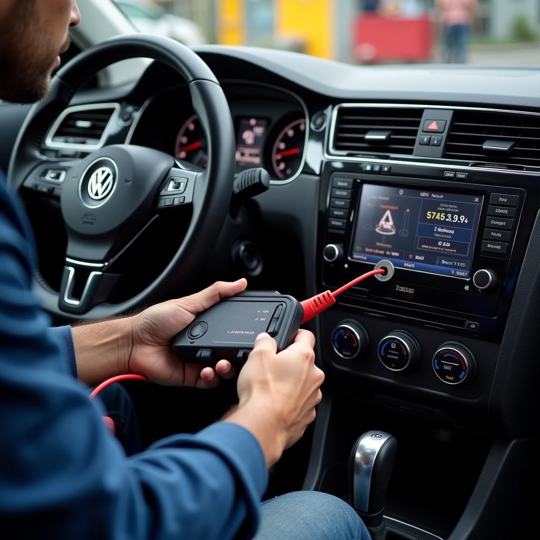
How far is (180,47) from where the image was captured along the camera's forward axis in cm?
160

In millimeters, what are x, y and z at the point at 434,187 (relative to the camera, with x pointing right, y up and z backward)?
(363, 182, -1591)

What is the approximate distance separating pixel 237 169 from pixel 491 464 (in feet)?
3.43

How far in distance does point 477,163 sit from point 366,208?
0.92ft

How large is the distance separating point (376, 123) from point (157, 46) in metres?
0.55

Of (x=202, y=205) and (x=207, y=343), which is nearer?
(x=207, y=343)

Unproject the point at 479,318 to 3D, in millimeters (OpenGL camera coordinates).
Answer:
(449, -103, -1548)

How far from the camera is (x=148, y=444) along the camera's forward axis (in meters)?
2.19

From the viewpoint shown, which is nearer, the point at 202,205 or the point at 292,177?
the point at 202,205

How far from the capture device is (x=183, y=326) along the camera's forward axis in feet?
4.37

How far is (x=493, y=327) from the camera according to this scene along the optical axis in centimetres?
154

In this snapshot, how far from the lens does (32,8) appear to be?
2.77ft

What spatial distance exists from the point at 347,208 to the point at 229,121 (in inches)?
15.1

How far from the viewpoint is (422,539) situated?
1.67 m

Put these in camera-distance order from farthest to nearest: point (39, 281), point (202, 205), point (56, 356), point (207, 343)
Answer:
point (39, 281) → point (202, 205) → point (207, 343) → point (56, 356)

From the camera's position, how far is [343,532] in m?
1.12

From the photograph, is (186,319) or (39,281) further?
(39,281)

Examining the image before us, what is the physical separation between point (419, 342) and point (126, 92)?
1.12 metres

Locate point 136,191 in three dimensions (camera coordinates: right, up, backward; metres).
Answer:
(-0.30, 0.18, -1.63)

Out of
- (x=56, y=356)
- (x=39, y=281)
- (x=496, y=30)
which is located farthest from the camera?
(x=496, y=30)

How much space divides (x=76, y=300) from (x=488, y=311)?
2.99ft

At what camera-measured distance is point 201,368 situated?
1.35 meters

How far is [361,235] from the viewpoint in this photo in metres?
1.71
